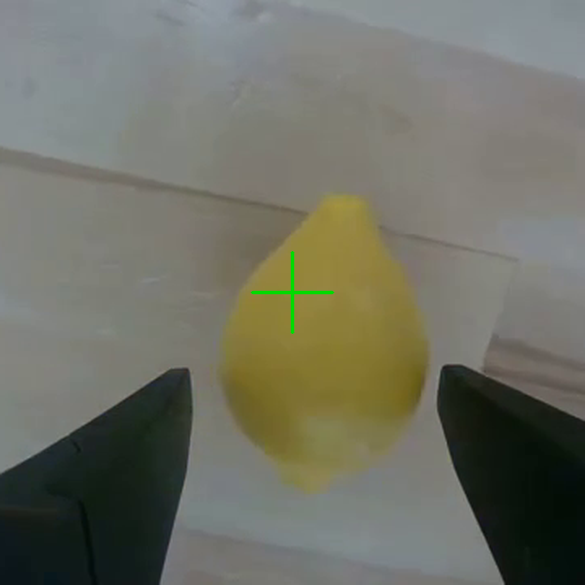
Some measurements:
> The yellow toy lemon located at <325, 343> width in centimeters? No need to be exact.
4 cm, roughly.
